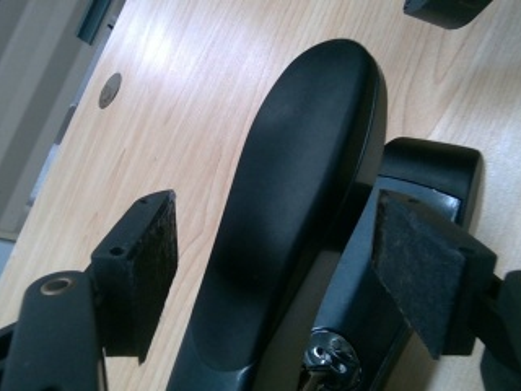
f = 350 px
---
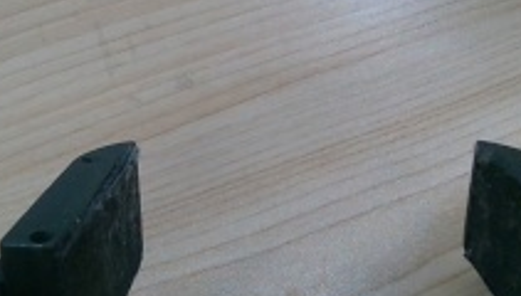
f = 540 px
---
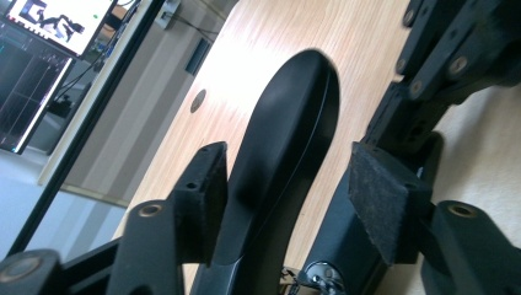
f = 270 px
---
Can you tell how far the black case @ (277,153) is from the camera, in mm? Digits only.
102
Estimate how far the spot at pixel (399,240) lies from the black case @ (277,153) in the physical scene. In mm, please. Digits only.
50
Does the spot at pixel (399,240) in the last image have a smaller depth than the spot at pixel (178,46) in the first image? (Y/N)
Y.
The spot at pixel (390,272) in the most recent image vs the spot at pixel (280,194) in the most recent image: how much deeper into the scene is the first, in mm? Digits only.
43
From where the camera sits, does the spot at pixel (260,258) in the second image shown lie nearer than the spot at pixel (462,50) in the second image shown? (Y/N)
Y.
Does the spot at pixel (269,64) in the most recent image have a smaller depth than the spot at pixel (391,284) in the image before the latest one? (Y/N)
N.
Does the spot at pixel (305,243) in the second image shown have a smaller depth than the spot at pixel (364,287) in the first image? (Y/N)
Y.
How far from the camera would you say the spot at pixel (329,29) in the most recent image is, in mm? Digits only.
283
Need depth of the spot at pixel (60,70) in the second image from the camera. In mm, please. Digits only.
174
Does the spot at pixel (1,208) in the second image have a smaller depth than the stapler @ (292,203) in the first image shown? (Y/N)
N.
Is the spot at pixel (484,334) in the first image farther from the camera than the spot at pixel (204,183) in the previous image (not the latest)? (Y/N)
N.
